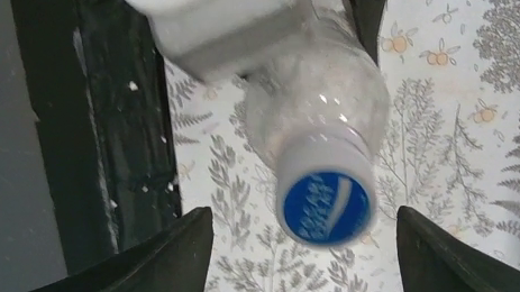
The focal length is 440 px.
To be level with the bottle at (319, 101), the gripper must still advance 1 in.
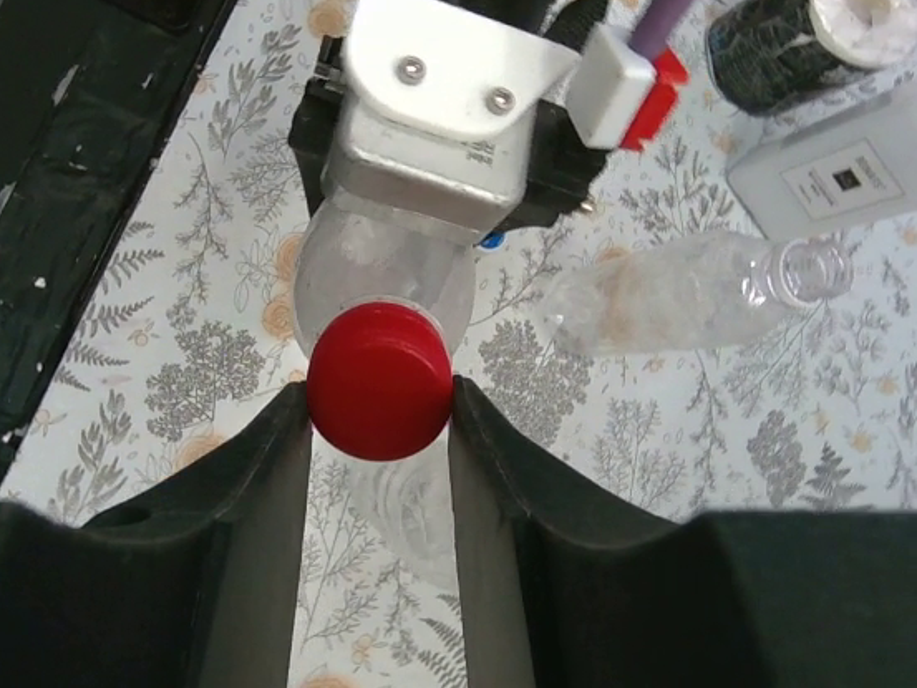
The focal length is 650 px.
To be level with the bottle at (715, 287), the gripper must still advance 5 in.
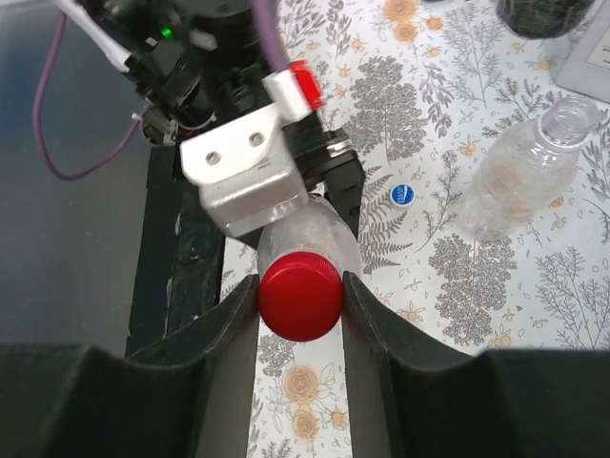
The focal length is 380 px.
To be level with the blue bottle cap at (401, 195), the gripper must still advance 9 in.
